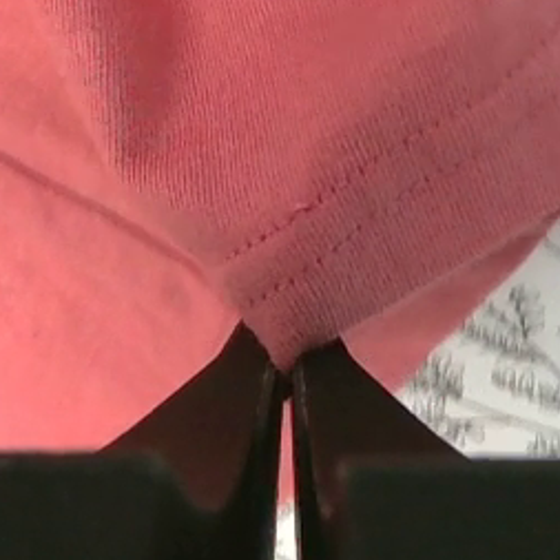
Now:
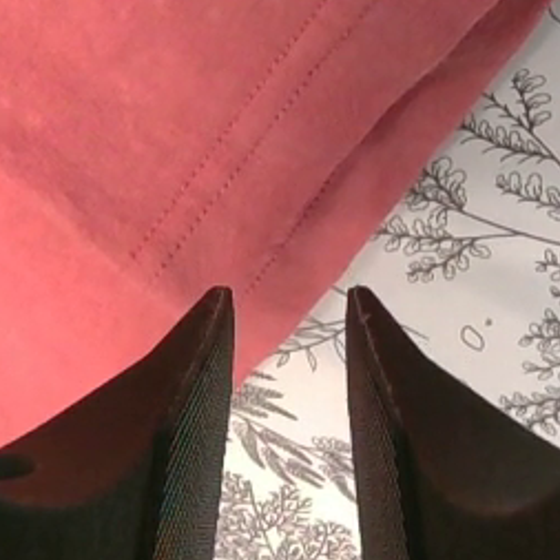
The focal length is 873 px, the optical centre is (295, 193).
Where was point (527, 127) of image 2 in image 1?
[522, 332]
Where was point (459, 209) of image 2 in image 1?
[457, 395]
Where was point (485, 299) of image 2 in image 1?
hidden
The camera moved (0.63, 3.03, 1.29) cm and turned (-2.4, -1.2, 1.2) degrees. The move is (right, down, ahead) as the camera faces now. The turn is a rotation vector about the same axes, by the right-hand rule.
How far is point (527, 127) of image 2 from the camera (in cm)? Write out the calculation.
Same point in image 1: (522, 332)
Lens distortion: small
Corrected for the turn = (522, 332) rotated by (2.4, 1.2, -1.2) degrees = (543, 290)
Disparity in y = 290 − 127 = 163 px
Pixels from centre = 290 − 193 = 97 px
Depth = (focal length × move down − pixels from centre × move ahead) / disparity = (873 × 3.03 − 97 × 1.29) / 163 = (2645.19 − 125.13) / 163 = 2520.06 / 163 = 15.5 cm
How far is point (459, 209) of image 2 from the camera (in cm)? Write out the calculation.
Same point in image 1: (457, 395)
Lens distortion: small
Corrected for the turn = (457, 395) rotated by (2.4, 1.2, -1.2) degrees = (478, 354)
Disparity in y = 354 − 209 = 145 px
Pixels from centre = 354 − 193 = 161 px
Depth = (focal length × move down − pixels from centre × move ahead) / disparity = (873 × 3.03 − 161 × 1.29) / 145 = (2645.19 − 207.69) / 145 = 2437.5 / 145 = 16.8 cm
